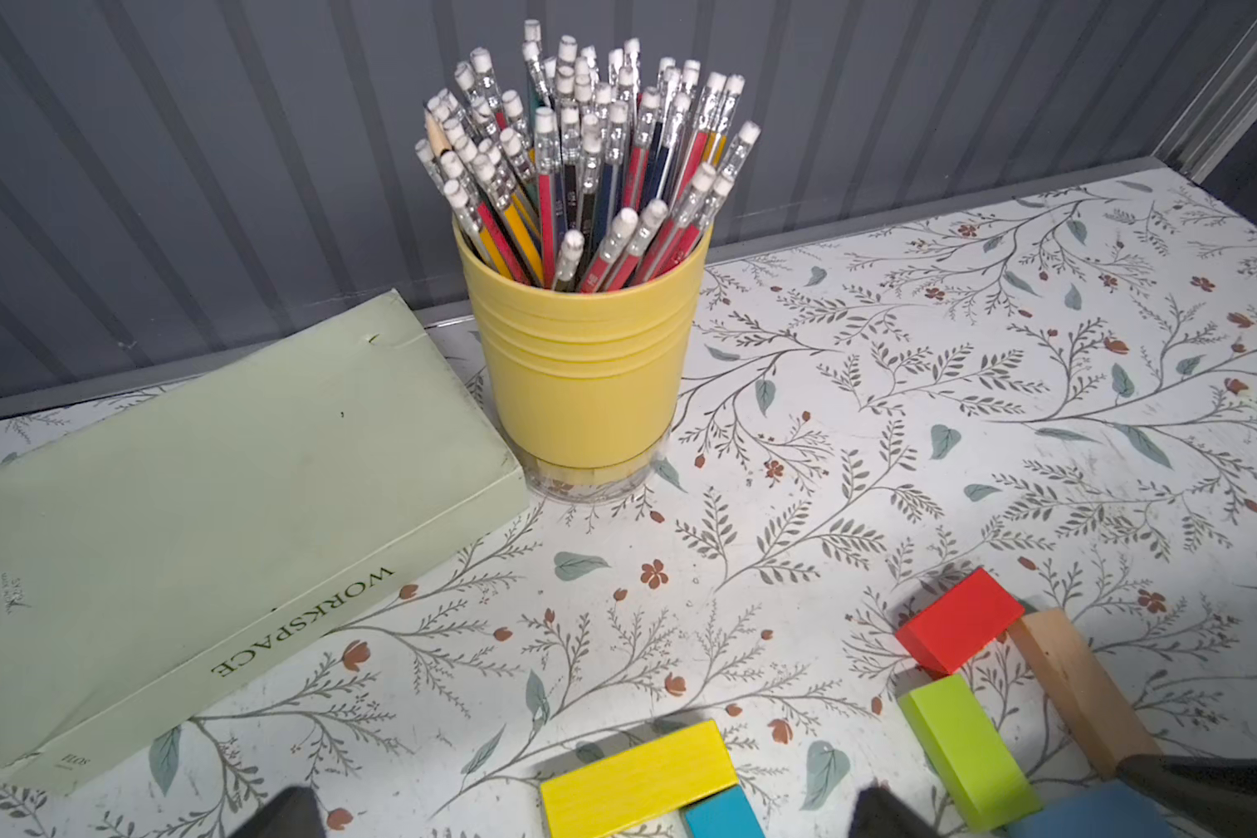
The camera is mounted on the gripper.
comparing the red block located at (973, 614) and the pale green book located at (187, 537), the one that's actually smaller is the red block.
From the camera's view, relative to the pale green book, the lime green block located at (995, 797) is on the right.
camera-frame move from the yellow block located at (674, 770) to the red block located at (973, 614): 16.5 cm to the right, 6.2 cm up and 3.5 cm forward
